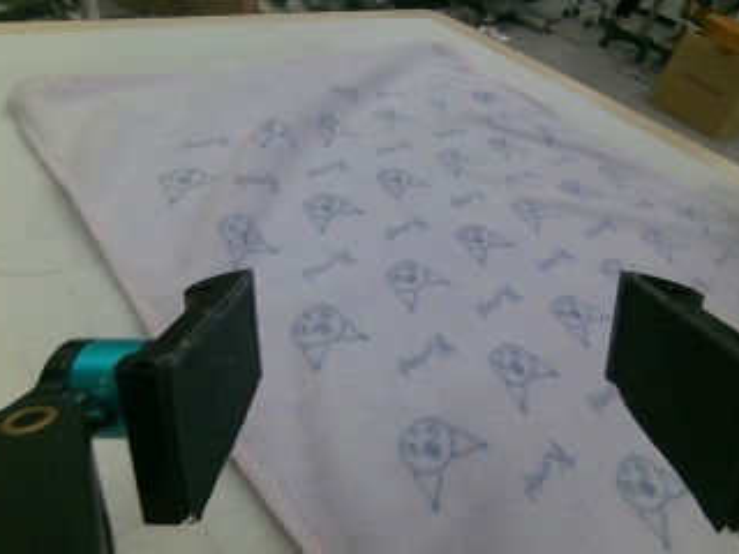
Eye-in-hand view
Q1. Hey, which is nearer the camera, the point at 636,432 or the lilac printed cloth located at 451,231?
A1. point at 636,432

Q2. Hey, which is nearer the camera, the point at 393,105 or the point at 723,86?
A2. point at 393,105

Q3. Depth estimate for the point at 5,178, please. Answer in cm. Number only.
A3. 22.2

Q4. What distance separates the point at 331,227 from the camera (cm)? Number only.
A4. 24.3

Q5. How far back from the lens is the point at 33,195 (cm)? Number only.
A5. 21.9

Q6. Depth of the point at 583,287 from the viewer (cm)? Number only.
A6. 24.9

